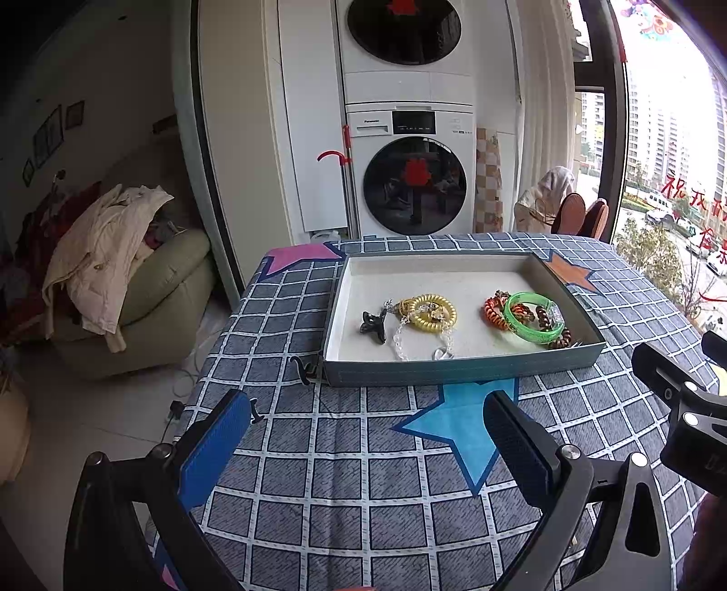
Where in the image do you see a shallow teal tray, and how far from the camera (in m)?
[464, 371], 0.234 m

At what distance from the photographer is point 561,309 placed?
0.299m

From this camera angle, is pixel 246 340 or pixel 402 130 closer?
pixel 246 340

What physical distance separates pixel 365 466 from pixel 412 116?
1.289m

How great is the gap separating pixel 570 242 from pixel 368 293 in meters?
0.476

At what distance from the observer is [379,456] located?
0.196 meters

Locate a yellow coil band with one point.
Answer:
[432,313]

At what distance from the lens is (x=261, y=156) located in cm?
83.9

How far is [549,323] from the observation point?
264 mm

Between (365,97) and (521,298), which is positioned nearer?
(521,298)

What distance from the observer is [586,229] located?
30.02 inches

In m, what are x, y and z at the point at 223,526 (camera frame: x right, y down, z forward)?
(-0.109, 0.165, 0.146)

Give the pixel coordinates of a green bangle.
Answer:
(534, 317)

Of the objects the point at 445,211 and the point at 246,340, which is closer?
the point at 246,340

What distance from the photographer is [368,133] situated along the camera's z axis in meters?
1.056

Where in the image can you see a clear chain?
[397, 340]

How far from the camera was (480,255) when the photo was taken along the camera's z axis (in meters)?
0.387

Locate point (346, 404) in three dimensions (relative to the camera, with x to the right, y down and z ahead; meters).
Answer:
(-0.017, 0.083, 0.239)

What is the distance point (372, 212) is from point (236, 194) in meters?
0.634

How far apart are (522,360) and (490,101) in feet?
4.931

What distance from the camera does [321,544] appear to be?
0.459 ft
